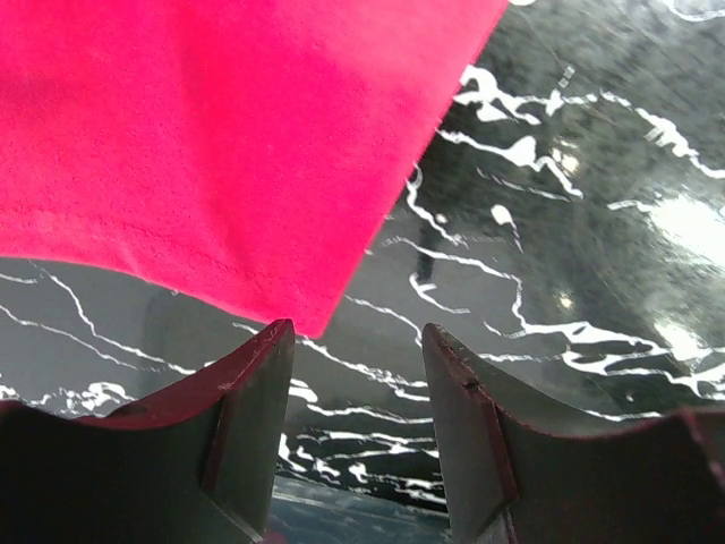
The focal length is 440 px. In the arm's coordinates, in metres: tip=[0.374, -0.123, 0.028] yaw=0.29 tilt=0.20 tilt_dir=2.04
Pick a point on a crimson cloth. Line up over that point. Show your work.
Crimson cloth: pixel (215, 150)
Spot straight below the gripper: (360, 297)
Gap right in the image: about -0.043 m
Gap up in the image: about 0.057 m
Image right, in the arm's axes = (cos(yaw), sin(yaw)) = (cos(0.29), sin(0.29)) = (0.958, 0.286)
Image up, in the arm's axes = (-sin(yaw), cos(yaw)) = (-0.286, 0.958)
Move = gap right * image right + gap up * image up = -0.043 * (0.958, 0.286) + 0.057 * (-0.286, 0.958) = (-0.057, 0.042) m
Target = tip + move = (0.374, -0.123) + (-0.057, 0.042) = (0.317, -0.081) m
Distance to move = sqrt((-0.057)^2 + 0.042^2) = 0.071 m
Lined up to begin with (within 0.02 m)? 0.071 >= 0.02, so no
